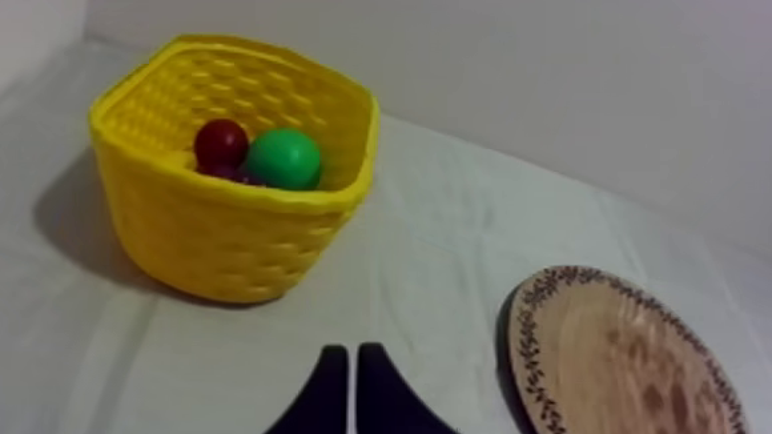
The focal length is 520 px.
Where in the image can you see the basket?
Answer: (228, 232)
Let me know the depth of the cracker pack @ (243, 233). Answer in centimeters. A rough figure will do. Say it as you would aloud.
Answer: Can't see any cracker pack
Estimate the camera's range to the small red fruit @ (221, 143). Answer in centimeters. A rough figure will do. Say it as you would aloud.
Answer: Forty-two centimetres
